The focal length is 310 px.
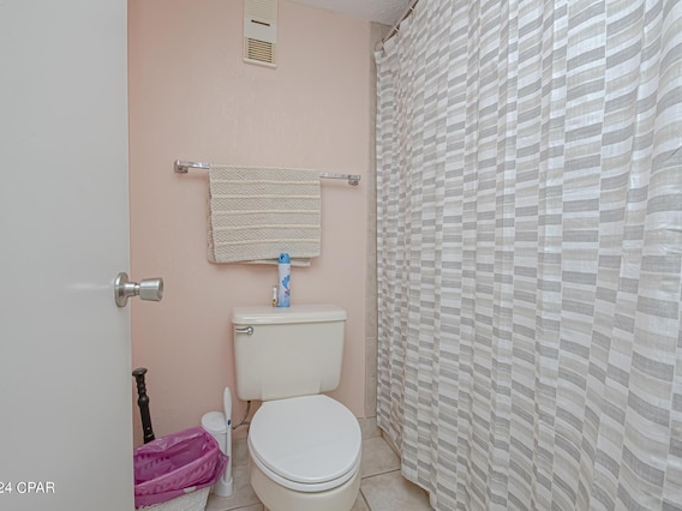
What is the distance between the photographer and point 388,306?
1490mm

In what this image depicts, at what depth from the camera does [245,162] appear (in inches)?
55.5

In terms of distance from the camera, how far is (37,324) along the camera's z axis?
0.36m

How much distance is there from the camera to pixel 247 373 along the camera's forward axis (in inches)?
47.8

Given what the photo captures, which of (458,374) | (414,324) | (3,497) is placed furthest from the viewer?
(414,324)

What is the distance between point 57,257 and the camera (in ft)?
1.31

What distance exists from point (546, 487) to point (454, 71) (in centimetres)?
122

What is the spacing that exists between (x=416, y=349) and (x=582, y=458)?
0.64 meters

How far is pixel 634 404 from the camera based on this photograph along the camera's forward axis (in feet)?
1.59

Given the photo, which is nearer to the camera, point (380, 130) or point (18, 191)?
point (18, 191)

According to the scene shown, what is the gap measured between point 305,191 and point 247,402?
1011 mm

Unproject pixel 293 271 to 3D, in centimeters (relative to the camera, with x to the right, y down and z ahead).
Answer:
(-22, 8, 149)

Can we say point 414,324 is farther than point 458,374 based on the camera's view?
Yes

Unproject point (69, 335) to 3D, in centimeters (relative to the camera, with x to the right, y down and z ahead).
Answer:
(-36, 11, 42)

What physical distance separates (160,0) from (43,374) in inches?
60.8

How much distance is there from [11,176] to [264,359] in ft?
3.36

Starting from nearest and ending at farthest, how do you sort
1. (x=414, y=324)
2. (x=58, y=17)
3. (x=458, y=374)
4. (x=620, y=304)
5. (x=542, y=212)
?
(x=58, y=17), (x=620, y=304), (x=542, y=212), (x=458, y=374), (x=414, y=324)

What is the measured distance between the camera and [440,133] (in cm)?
110

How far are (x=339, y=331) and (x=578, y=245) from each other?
906mm

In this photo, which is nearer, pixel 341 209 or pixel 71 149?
pixel 71 149

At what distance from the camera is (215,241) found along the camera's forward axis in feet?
4.35

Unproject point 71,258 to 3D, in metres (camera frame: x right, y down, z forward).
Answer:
(-0.36, 0.00, 0.43)

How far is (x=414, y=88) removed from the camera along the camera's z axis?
1.25m
